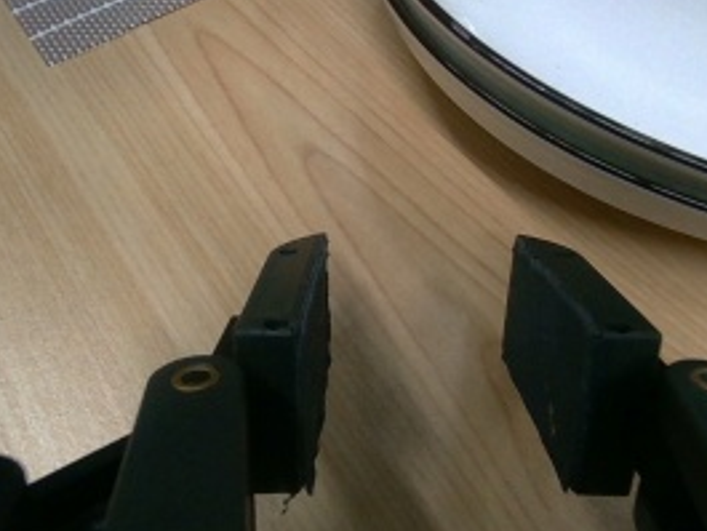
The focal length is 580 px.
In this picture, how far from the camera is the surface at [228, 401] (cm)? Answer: 6.3 centimeters
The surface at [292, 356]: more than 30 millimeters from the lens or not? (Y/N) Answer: Y
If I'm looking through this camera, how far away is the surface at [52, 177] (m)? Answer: 0.130 meters
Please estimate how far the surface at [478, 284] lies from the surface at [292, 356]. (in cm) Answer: 5.9 centimeters
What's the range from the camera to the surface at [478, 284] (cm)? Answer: 11.7 centimeters
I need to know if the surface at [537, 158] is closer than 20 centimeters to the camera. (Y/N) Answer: Y
